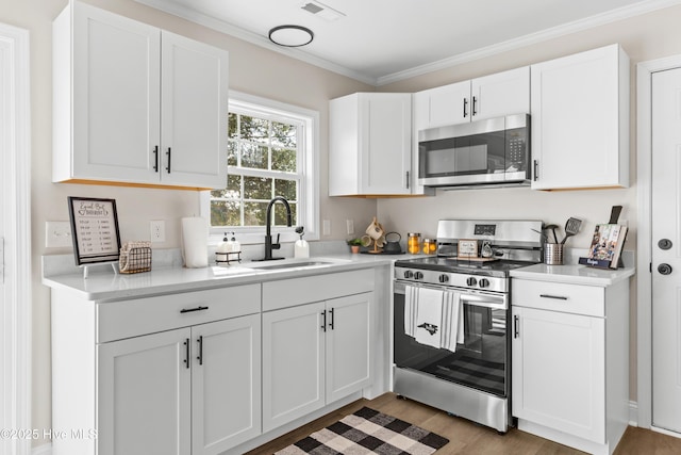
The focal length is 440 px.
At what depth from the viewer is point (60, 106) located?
2084 millimetres

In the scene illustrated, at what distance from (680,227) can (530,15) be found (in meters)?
1.55

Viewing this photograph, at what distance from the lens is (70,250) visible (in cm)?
223

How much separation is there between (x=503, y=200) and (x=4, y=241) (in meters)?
3.03

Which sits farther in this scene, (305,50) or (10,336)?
(305,50)

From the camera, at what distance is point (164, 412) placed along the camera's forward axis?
1919mm

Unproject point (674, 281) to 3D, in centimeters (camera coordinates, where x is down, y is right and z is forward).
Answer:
(31, 193, 254)

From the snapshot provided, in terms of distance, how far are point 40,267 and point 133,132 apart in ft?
2.61

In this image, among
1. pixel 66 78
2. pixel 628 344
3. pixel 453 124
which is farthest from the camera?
pixel 453 124

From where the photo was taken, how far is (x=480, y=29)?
9.71 feet

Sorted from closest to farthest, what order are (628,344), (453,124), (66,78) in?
(66,78)
(628,344)
(453,124)

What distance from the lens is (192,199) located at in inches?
107

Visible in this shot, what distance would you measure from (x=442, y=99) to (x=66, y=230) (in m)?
2.55

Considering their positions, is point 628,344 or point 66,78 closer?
point 66,78

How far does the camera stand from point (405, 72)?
12.4ft

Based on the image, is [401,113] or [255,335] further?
[401,113]

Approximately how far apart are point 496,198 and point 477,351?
1208 mm

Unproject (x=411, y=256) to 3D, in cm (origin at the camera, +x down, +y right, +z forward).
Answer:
(22, 54, 336)

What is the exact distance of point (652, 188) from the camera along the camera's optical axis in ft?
8.52

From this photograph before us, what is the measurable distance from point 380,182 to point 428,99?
2.36 ft

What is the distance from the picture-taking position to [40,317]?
7.02 feet

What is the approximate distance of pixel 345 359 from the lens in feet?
9.14

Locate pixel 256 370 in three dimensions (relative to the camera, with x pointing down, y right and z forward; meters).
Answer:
(0.74, -0.43, 2.27)
